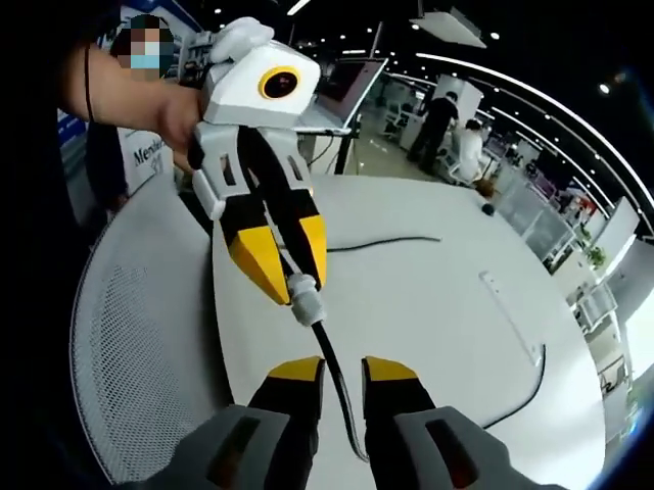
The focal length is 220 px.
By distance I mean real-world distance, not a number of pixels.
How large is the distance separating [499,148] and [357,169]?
2451 mm

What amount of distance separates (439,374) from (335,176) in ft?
1.861

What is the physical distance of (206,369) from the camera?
0.703 feet

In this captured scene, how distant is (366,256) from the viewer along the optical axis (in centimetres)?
40.8

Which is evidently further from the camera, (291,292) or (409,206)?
(409,206)

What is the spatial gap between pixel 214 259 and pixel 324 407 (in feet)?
0.921

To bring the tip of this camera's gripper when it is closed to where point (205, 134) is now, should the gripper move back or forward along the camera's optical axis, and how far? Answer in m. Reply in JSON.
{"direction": "back", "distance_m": 0.021}

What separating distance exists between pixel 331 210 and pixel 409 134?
383.2 cm

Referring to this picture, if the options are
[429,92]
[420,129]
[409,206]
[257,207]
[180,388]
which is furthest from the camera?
[429,92]

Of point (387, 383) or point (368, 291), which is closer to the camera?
point (387, 383)

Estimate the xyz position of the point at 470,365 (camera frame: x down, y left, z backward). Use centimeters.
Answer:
(19.5, -23.3, -28.4)

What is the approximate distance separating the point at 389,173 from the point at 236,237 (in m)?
2.890

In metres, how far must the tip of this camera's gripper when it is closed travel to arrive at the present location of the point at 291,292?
0.049

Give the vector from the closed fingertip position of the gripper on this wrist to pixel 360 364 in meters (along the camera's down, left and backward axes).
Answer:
(0.088, -0.029, -0.137)

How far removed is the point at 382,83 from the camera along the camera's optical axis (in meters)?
3.961

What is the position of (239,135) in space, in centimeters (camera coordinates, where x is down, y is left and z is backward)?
(-8.9, 7.2, -13.4)

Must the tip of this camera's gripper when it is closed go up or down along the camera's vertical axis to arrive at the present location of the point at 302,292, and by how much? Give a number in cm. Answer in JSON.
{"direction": "up", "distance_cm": 3.8}

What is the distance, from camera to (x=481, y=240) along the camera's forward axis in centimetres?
59.0

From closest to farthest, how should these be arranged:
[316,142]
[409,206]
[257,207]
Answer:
[257,207]
[409,206]
[316,142]

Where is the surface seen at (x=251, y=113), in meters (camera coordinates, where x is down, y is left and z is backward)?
(-0.095, 0.057, -0.117)

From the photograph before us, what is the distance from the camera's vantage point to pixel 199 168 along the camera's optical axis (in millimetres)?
105

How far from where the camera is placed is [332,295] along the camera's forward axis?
1.089ft

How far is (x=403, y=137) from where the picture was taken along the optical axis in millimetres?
3548

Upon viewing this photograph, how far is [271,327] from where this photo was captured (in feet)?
0.892

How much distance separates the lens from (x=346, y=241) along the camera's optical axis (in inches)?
16.77

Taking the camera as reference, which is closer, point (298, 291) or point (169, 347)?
point (298, 291)

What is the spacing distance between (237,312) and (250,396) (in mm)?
118
